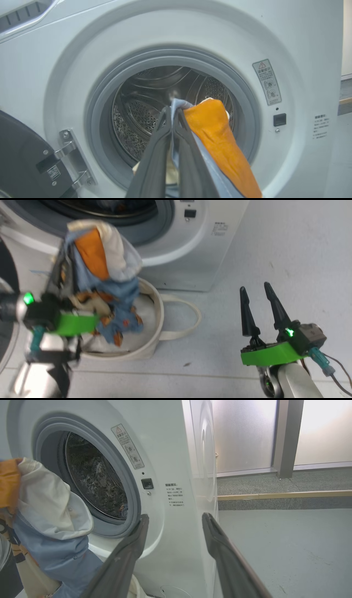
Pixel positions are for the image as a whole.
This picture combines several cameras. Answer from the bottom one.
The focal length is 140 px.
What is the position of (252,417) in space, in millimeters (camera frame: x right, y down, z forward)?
(553, -582, 942)

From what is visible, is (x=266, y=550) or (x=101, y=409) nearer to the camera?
(x=101, y=409)

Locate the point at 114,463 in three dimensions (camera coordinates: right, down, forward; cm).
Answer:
(-11.8, -6.9, 26.4)

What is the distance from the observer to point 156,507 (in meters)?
0.29

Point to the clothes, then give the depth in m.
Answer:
(52, 521), 0.208 m

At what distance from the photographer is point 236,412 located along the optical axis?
0.95 m

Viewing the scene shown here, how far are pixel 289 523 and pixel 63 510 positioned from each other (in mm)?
988

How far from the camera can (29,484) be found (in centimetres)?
19.0

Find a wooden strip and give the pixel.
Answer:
(283, 495)

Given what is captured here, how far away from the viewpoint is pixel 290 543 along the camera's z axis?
628mm

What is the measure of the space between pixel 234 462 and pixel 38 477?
1.20 m

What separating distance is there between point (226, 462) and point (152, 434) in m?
1.07

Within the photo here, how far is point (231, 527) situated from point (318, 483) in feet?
2.13

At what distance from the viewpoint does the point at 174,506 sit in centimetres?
25.4

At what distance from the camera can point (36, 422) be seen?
0.921 feet

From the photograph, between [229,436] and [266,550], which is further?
[229,436]

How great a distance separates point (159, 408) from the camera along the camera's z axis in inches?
7.20

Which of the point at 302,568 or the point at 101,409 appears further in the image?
the point at 302,568

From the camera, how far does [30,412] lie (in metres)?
0.27
